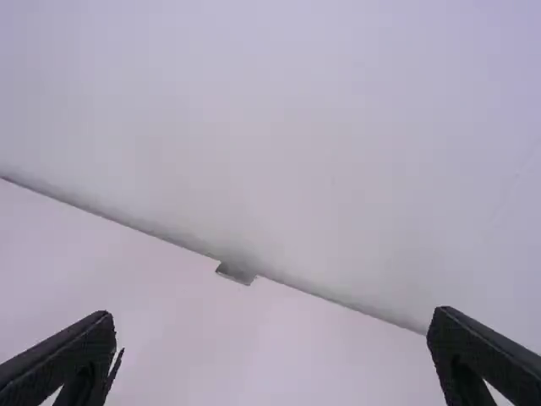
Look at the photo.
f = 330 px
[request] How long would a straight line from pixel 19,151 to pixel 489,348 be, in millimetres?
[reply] Close to 849 mm.
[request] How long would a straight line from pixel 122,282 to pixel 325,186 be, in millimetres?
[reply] Close to 341 mm.
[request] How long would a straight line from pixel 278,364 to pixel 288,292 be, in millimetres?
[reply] Close to 131 mm.
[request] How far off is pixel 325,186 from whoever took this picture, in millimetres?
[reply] Depth: 473 mm.
